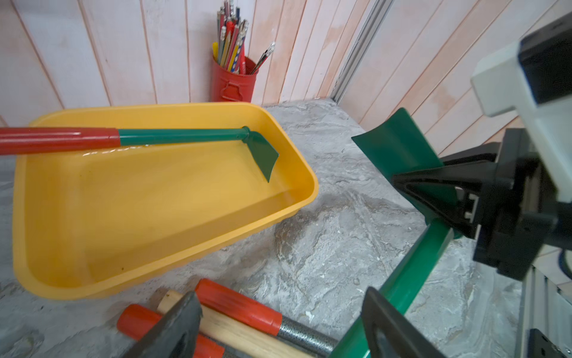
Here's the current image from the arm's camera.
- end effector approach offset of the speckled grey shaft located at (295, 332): 7.8 cm
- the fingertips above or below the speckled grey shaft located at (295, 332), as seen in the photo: Above
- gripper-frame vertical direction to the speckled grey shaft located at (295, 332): Down
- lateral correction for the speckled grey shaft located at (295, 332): Right
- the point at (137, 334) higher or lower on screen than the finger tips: Lower
